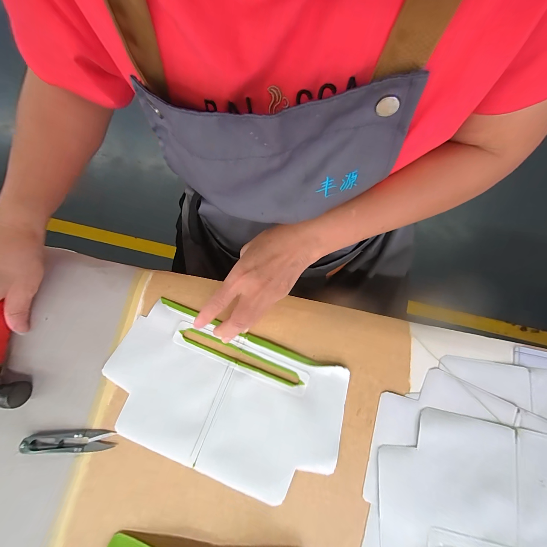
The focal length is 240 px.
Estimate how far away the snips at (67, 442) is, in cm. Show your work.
Opposite edges: (19, 445), (115, 444)
Physical size ≈ 11.3 cm
Size in pixels = √((115 - 19)² + (445 - 444)²) = 96 px
Depth = focal length × physical size / size in pixels = 240 × 11.3 / 96 = 28.2 cm
